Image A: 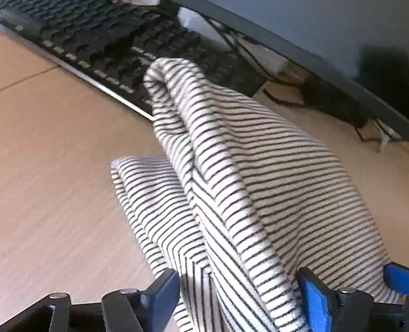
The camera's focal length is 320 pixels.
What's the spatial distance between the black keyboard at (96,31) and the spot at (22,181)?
The vector from the black keyboard at (96,31) to the spot at (22,181) has a length of 7.8 inches.
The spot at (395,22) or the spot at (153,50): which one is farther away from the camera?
Of the pair the spot at (395,22) and the spot at (153,50), the one farther out is the spot at (153,50).
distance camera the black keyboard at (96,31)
In camera coordinates, the black keyboard at (96,31) has a depth of 12.6 inches.
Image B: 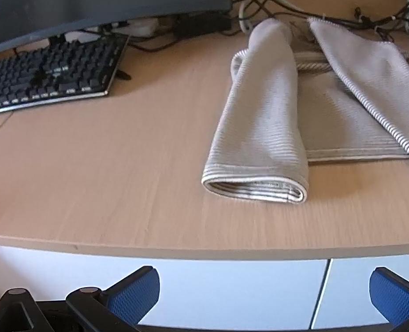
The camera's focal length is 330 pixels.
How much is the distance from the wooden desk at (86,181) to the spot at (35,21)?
The distance of the wooden desk at (86,181) from the spot at (35,21) is about 14.5 inches.
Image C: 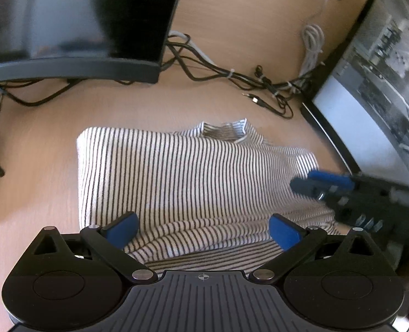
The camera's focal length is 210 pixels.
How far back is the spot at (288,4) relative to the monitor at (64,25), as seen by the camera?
The spot at (288,4) is farther from the camera than the monitor at (64,25) by 7.1 inches.
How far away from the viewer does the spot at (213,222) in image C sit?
The spot at (213,222) in image C has a depth from the camera of 6.3 inches.
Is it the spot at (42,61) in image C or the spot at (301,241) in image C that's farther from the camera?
Of the spot at (42,61) in image C and the spot at (301,241) in image C, the camera is farther from the spot at (42,61) in image C.
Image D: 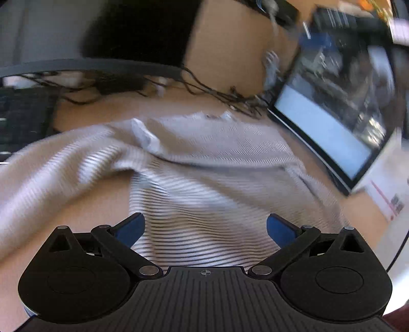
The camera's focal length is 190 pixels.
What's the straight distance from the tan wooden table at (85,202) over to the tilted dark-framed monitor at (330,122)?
distance from the tan wooden table at (85,202) to the tilted dark-framed monitor at (330,122) is roughly 19.4 inches
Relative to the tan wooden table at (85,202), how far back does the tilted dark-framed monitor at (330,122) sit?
In this image, the tilted dark-framed monitor at (330,122) is behind the tan wooden table at (85,202) by roughly 7.5 inches.
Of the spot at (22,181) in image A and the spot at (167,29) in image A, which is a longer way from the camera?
Of the two, the spot at (22,181) in image A and the spot at (167,29) in image A, the farther is the spot at (167,29) in image A.
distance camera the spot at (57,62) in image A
The camera is separated from the spot at (57,62) in image A by 12.0 inches.
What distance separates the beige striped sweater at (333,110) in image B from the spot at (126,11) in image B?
The beige striped sweater at (333,110) in image B and the spot at (126,11) in image B are 13.2 inches apart.
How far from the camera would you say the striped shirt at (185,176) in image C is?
Measured from the camera, the striped shirt at (185,176) in image C is 6.9 inches away.
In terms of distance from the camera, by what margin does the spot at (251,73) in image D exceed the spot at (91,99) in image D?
The depth of the spot at (251,73) in image D exceeds that of the spot at (91,99) in image D by 6.2 inches.
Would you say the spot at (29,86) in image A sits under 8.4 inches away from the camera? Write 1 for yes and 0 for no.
0
